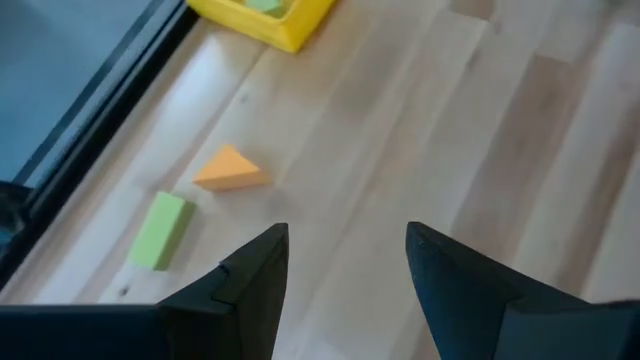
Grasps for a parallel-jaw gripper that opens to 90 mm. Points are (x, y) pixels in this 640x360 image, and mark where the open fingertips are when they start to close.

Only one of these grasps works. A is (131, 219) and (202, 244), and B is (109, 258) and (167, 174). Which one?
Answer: A

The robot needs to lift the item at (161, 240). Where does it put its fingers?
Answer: [[142, 222], [189, 242]]

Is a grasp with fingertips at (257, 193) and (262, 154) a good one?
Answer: Yes

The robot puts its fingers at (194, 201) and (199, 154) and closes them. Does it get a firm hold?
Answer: No

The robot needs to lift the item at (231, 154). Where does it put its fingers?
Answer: [[237, 145], [237, 198]]

